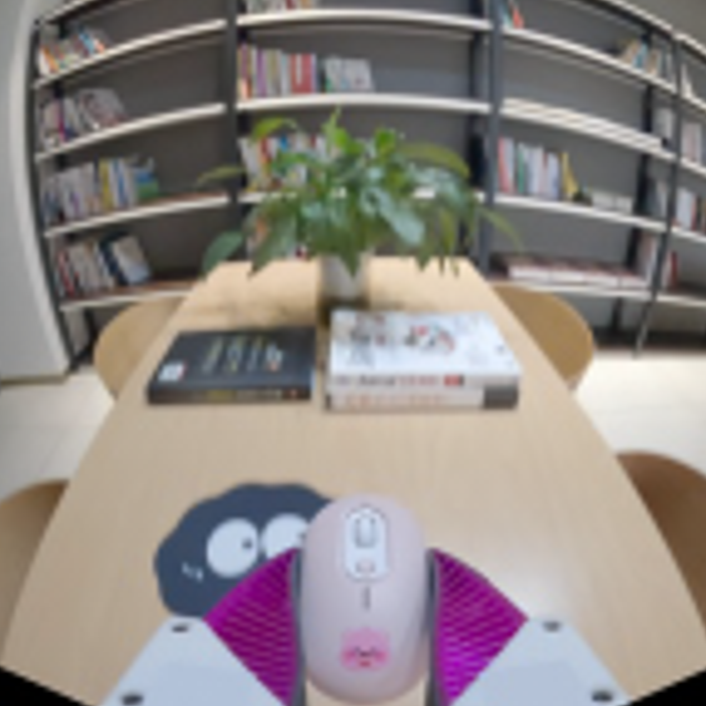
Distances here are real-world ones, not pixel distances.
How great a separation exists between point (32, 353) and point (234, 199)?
1.518 metres

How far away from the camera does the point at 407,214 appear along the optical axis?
611mm

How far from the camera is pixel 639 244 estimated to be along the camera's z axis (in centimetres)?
217.3

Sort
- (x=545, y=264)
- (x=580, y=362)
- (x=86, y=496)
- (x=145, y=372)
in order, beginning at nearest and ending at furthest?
1. (x=86, y=496)
2. (x=145, y=372)
3. (x=580, y=362)
4. (x=545, y=264)

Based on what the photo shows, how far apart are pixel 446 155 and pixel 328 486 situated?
0.603 metres

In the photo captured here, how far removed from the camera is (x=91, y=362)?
7.291 ft

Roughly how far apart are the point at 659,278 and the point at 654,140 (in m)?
0.815

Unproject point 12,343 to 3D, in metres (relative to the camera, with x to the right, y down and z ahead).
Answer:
(-2.023, -0.111, 1.963)

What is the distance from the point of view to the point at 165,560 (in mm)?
359

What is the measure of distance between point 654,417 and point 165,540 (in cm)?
222.9

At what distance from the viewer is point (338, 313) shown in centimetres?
72.6

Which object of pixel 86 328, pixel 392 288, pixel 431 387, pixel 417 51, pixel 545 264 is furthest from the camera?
pixel 86 328

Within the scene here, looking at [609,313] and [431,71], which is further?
[609,313]

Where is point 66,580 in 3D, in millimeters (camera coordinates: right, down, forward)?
(-296, 224, 321)

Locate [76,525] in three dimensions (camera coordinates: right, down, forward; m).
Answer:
(-0.315, 0.188, 0.385)

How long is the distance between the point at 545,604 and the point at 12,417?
8.361 feet

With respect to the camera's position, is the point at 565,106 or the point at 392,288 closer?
the point at 392,288

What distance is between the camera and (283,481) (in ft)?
1.526

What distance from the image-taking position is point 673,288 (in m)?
2.211

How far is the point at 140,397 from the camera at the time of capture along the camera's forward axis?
604 millimetres

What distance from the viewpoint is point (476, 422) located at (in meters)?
0.558

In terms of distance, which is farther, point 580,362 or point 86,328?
point 86,328

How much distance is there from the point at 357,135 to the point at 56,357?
201.9cm
